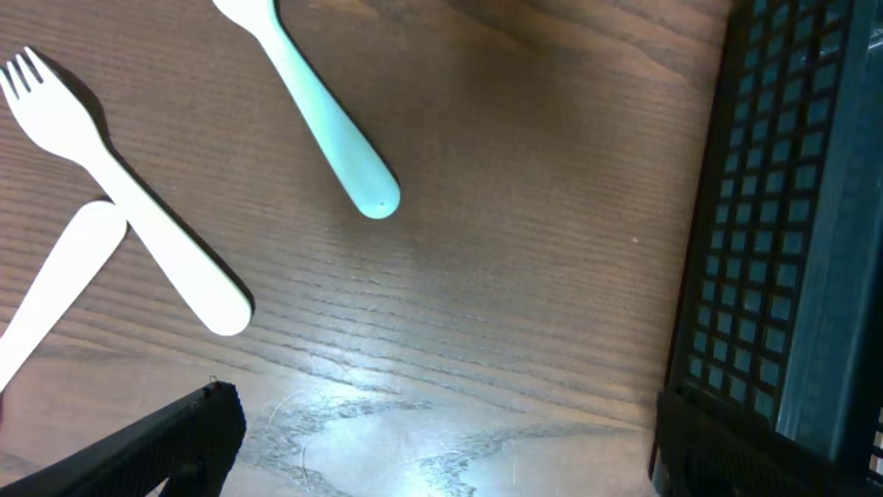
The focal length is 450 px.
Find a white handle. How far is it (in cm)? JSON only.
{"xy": [90, 239], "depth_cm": 20.7}
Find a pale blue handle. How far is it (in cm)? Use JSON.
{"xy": [366, 178], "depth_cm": 21.5}
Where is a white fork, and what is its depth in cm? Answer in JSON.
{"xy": [50, 112], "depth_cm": 19.9}
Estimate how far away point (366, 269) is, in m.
0.222
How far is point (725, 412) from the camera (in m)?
0.075
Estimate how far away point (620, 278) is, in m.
0.233
